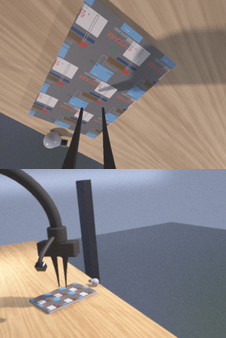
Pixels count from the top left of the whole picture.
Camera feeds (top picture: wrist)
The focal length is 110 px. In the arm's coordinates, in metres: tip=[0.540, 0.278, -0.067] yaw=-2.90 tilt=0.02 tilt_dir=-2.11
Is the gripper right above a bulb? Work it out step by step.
Bulb: pixel (54, 140)
Where the gripper would land: (93, 94)
Gap right in the picture ≈ -0.076 m
Gap up in the picture ≈ -0.100 m
Picture right, in the arm's axes = (cos(yaw), sin(yaw)) = (cos(-2.90), sin(-2.90)) = (-0.971, -0.239)
Picture up, in the arm's axes = (-sin(yaw), cos(yaw)) = (0.239, -0.971)
Move = gap right × picture right + gap up × picture up = -0.076 × (-0.971, -0.239) + (-0.100) × (0.239, -0.971) = (0.050, 0.115) m
Goal = tip + move = (0.540, 0.278) + (0.050, 0.115) = (0.590, 0.393) m
Length of the move = √(0.050² + 0.115²) = 0.125 m
Lined up (within 0.02 m)? 0.125 ≥ 0.02, so no
